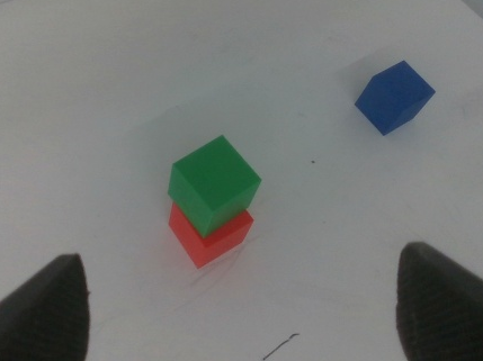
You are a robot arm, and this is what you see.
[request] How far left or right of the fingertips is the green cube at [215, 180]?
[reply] left by 0.015 m
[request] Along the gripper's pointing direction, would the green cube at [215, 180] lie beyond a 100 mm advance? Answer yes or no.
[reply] yes
